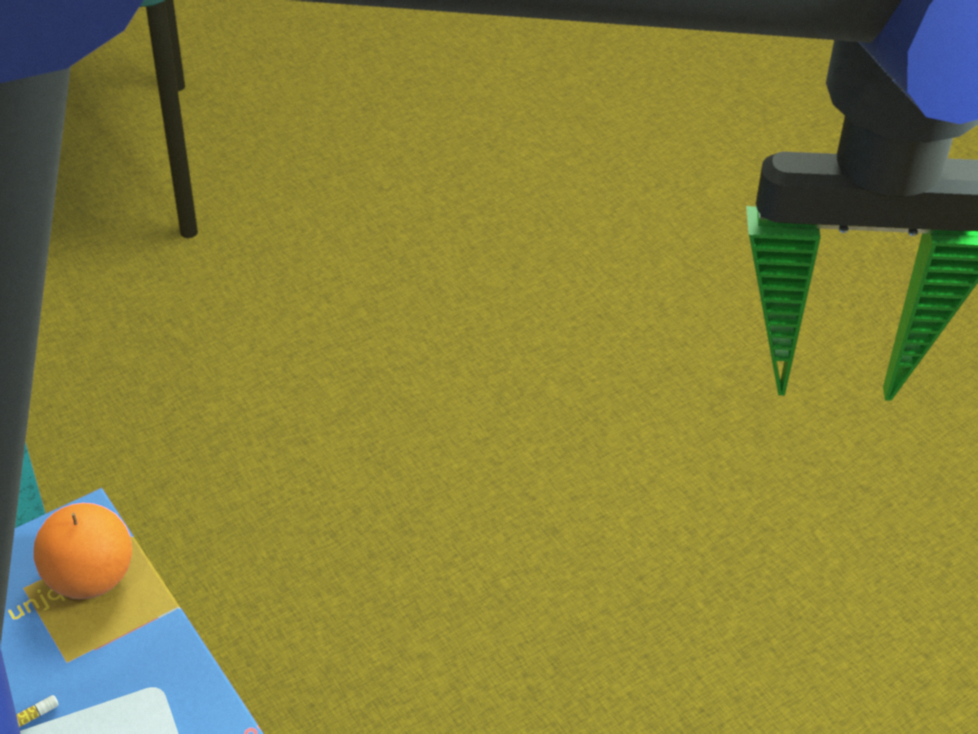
(1) The spot at x=593, y=619 — depth in centimeters? Number only.
Solution: 205
(2) Distance from camera: which is greater, the spot at x=552, y=28 or the spot at x=799, y=167?
Solution: spot at x=552, y=28
(3) What's the depth of the spot at x=63, y=518 in this frame in centimeters? Number only.
Solution: 103
(4) Any idea how far the spot at x=444, y=233 is from the spot at x=618, y=572 in centimeters? Number only.
Solution: 69
(5) Which has more distance from the camera: the spot at x=444, y=233 or the spot at x=366, y=2?
Solution: spot at x=444, y=233
(6) depth of the spot at x=618, y=572
[centimeters] Number only.
Solution: 210
